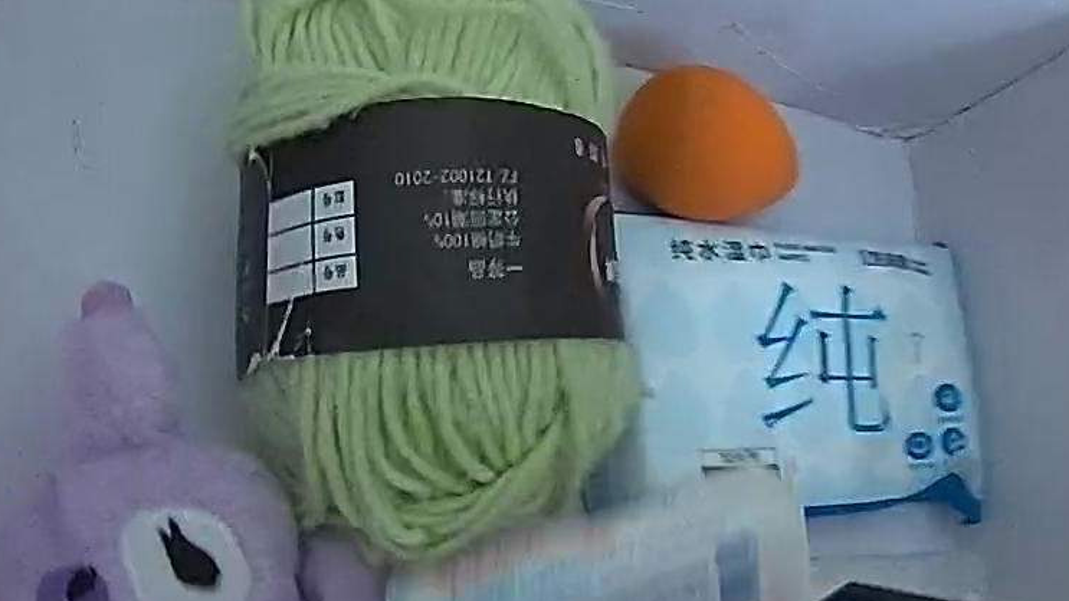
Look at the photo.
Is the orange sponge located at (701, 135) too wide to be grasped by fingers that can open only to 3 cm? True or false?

True.

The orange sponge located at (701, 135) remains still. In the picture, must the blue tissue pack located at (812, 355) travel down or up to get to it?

up

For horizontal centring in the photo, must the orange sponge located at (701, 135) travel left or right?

left

